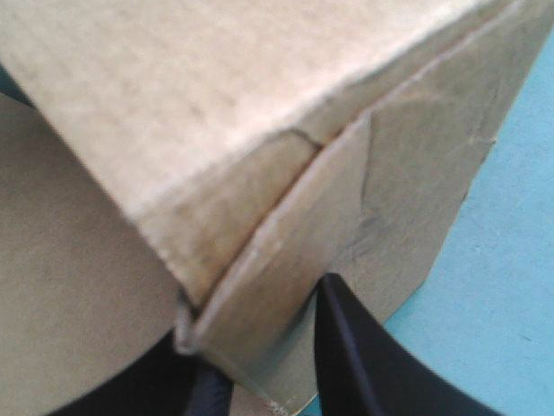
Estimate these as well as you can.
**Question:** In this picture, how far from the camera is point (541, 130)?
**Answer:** Approximately 0.275 m.

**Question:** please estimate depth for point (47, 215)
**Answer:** Approximately 0.284 m.

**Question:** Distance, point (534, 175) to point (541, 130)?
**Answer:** Approximately 0.034 m.

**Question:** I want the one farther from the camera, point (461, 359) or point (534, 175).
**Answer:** Point (534, 175).

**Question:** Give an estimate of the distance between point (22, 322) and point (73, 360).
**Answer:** Approximately 0.041 m.

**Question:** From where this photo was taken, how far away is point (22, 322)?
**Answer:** Approximately 0.252 m.

